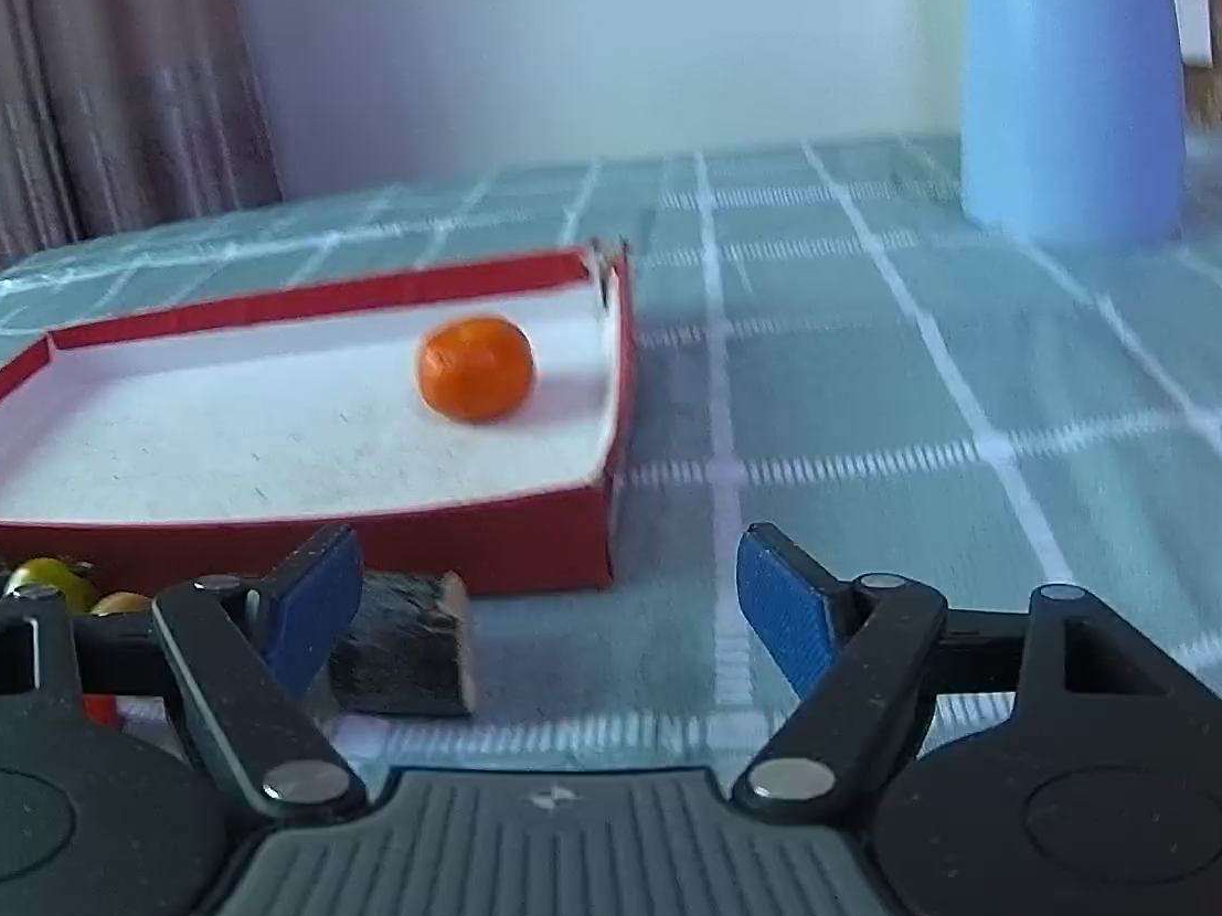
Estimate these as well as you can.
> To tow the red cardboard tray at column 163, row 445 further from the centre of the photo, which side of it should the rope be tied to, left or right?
left
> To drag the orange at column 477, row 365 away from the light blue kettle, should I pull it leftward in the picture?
yes
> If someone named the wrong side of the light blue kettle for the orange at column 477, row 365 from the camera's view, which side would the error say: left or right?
right
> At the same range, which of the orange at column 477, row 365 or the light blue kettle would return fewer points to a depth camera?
the orange
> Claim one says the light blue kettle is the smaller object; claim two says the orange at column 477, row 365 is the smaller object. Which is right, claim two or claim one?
claim two
